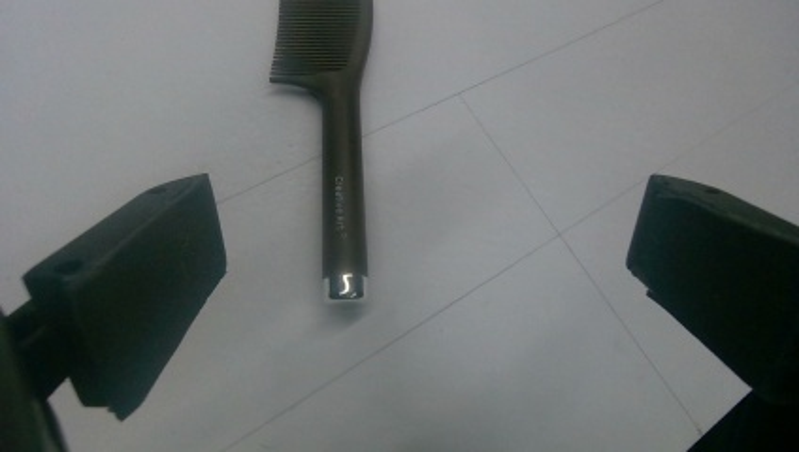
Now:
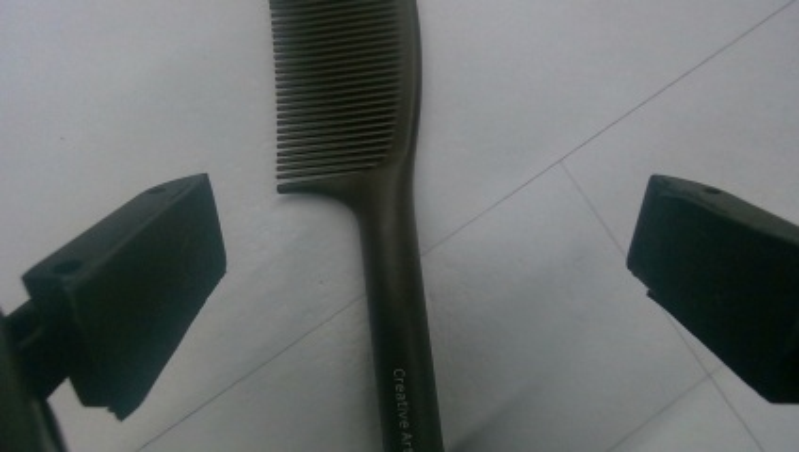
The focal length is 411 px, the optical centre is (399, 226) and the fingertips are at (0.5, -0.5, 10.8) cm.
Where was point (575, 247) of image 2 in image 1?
[465, 142]
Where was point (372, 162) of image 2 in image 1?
[335, 67]
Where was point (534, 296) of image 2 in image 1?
[437, 170]
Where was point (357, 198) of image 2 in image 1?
[322, 91]
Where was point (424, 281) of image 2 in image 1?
[363, 153]
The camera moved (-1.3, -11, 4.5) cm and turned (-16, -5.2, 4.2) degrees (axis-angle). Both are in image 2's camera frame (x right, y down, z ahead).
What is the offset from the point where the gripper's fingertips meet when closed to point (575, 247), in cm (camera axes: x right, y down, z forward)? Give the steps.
In image 1: (465, 142)
Lens distortion: small
With the camera's turn undone = (465, 142) rotated by (16, 5.2, -4.2) degrees = (502, 1)
Parallax in y = 1 − 247 = -246 px
Pixels from centre = 1 − 226 = -225 px
Depth = (focal length × move down − pixels from centre × move ahead) ÷ parallax = (411 × (-11) − (-225) × 4.5) ÷ (-246) = (-4521 − (-1012.5)) ÷ (-246) = -3508.5 ÷ (-246) = 14.3 cm
Right of the camera = (x − centre x) × depth ÷ focal length = (575 − 399) × 14.3 ÷ 411 = 6.1 cm
Down from the camera = (y − centre y) × depth ÷ focal length = (247 − 226) × 14.3 ÷ 411 = 0.7 cm
Offset = (right, down, depth) − fingertips = (6.1, 0.7, 14.3) − (0.5, -0.5, 10.8) = (5.6, 1.2, 3.5) cm
Is that point where the fingertips would close? no
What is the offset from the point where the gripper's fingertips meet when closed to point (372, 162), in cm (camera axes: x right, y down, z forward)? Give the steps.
In image 1: (335, 67)
Lens distortion: small
With the camera's turn undone = (335, 67) rotated by (16, 5.2, -4.2) degrees = (348, -77)
Parallax in y = -77 − 162 = -239 px
Pixels from centre = -77 − 226 = -303 px
Depth = (focal length × move down − pixels from centre × move ahead) ÷ parallax = (411 × (-11) − (-303) × 4.5) ÷ (-239) = (-4521 − (-1363.5)) ÷ (-239) = -3157.5 ÷ (-239) = 13.2 cm
Right of the camera = (x − centre x) × depth ÷ focal length = (372 − 399) × 13.2 ÷ 411 = -0.9 cm
Down from the camera = (y − centre y) × depth ÷ focal length = (162 − 226) × 13.2 ÷ 411 = -2.1 cm
Offset = (right, down, depth) − fingertips = (-0.9, -2.1, 13.2) − (0.5, -0.5, 10.8) = (-1.4, -1.6, 2.4) cm
Is that point where the fingertips would close? no
